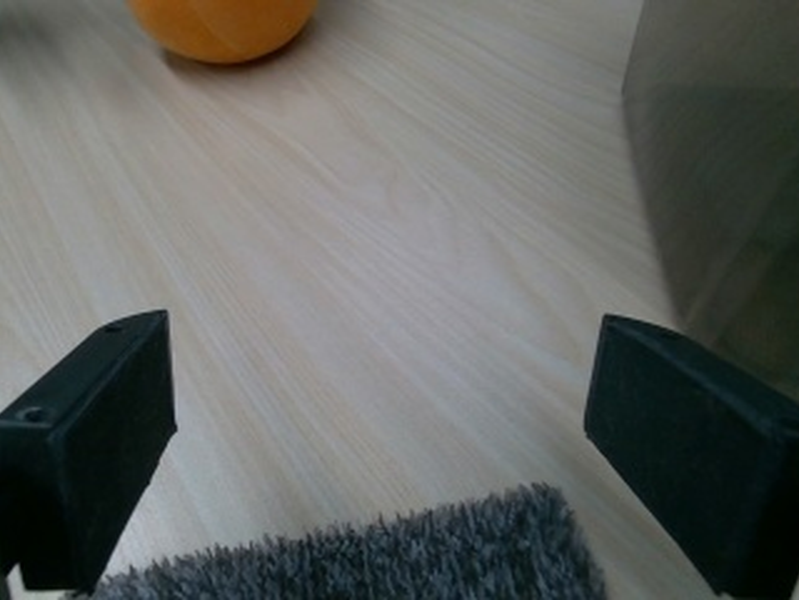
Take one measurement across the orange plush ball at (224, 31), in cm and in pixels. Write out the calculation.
Physical size ≈ 8.6 cm
Edges: (148, 31), (298, 31)
Size in the image = 298 − 148 = 150 px
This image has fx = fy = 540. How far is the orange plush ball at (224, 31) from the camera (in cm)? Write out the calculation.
Depth = focal length × physical size ÷ size in the image = 540 × 8.6 ÷ 150 = 31.0 cm
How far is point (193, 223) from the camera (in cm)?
24.5
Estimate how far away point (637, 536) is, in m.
0.148
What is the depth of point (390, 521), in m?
0.155
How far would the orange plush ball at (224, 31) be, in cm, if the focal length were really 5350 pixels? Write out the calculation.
Depth = focal length × physical size ÷ size in the image = 5350 × 8.6 ÷ 150 = 306.7 cm
